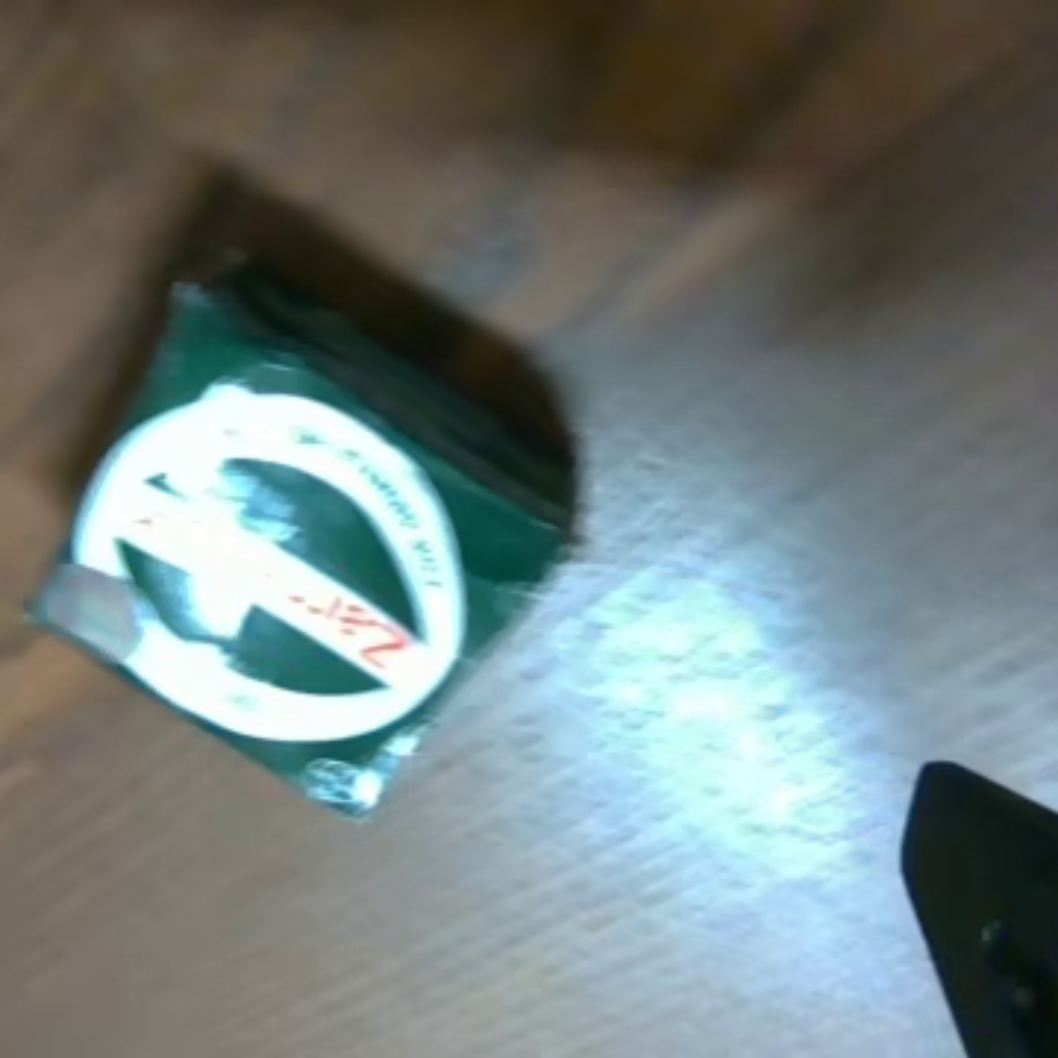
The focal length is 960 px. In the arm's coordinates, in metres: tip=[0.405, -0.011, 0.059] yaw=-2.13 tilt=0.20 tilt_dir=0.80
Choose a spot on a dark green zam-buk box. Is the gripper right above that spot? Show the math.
Dark green zam-buk box: at (318, 542)
Spot straight below the gripper: (453, 651)
Error right in the picture: about -0.020 m
Error up in the picture: about 0.016 m
Picture right, in the arm's axes = (cos(yaw), sin(yaw)) = (cos(-2.13), sin(-2.13)) = (-0.531, -0.848)
Picture up, in the arm's axes = (-sin(yaw), cos(yaw)) = (0.848, -0.531)
Move = error right * picture right + error up * picture up = -0.020 * (-0.531, -0.848) + 0.016 * (0.848, -0.531) = (0.024, 0.008) m
Target = tip + move = (0.405, -0.011) + (0.024, 0.008) = (0.429, -0.003) m
Length of the move = sqrt(0.024^2 + 0.008^2) = 0.025 m
Lined up (within 0.02 m)? 0.025 >= 0.02, so no
